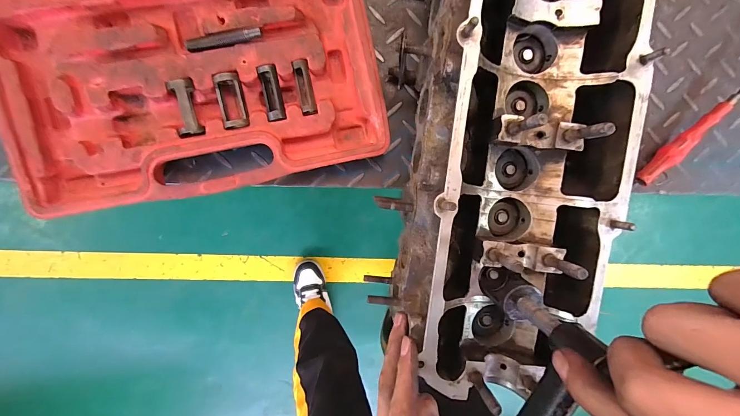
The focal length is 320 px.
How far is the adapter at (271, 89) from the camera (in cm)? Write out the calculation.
Edges: (265, 64), (278, 121)
Real span parallel to the image plane ≈ 5.6 cm
Apparent span = √((278 − 265)² + (121 − 64)²) = 58 px
Distance from the camera = focal length × real span / apparent span = 320 × 5.6 / 58 = 30.9 cm
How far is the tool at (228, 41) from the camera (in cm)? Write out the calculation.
Edges: (185, 46), (261, 32)
Real span parallel to the image plane ≈ 7.2 cm
Apparent span = √((261 − 185)² + (46 − 32)²) = 77 px
Distance from the camera = focal length × real span / apparent span = 320 × 7.2 / 77 = 29.9 cm
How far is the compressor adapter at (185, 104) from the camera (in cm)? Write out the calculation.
Edges: (178, 79), (192, 135)
Real span parallel to the image plane ≈ 5.5 cm
Apparent span = √((192 − 178)² + (135 − 79)²) = 58 px
Distance from the camera = focal length × real span / apparent span = 320 × 5.5 / 58 = 30.3 cm
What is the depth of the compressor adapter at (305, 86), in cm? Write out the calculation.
Edges: (298, 59), (310, 115)
Real span parallel to the image plane ≈ 5.6 cm
Apparent span = √((310 − 298)² + (115 − 59)²) = 57 px
Distance from the camera = focal length × real span / apparent span = 320 × 5.6 / 57 = 31.4 cm
